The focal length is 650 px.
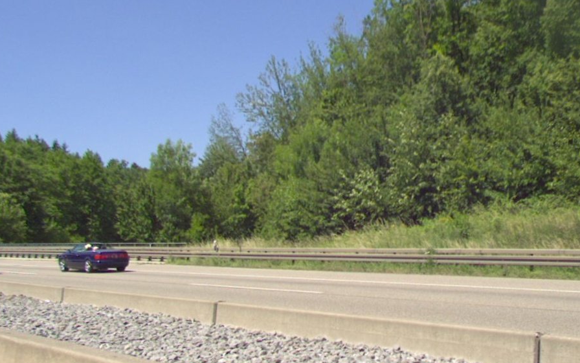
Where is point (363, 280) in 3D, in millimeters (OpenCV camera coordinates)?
(2479, 3226, 21432)

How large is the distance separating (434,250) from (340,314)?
12884mm

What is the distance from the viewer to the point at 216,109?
73598 mm

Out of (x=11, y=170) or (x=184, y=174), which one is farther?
(x=11, y=170)

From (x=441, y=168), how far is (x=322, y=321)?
2265cm

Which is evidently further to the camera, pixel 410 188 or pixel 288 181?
pixel 288 181

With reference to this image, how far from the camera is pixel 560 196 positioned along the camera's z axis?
89.1 ft

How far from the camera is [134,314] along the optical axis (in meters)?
7.29

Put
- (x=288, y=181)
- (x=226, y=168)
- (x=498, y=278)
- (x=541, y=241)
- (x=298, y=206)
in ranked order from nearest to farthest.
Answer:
1. (x=498, y=278)
2. (x=541, y=241)
3. (x=298, y=206)
4. (x=288, y=181)
5. (x=226, y=168)

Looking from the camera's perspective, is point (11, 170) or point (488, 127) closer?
point (488, 127)

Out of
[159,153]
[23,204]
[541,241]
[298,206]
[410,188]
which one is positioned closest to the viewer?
[541,241]

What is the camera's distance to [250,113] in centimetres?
5914

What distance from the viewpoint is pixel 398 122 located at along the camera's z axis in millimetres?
38162

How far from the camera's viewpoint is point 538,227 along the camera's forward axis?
80.1 ft

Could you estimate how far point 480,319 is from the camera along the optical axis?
10553mm

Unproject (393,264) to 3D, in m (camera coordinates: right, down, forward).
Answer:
(4.12, 3.19, 25.26)

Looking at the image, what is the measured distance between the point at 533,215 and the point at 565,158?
113 inches

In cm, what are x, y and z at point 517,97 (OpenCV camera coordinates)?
(1276, -457, 3549)

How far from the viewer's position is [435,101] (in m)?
35.1

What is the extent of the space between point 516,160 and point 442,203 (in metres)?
5.14

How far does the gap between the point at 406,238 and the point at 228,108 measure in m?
47.6

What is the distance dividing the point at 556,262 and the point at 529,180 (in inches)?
387

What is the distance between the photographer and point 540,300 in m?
13.3
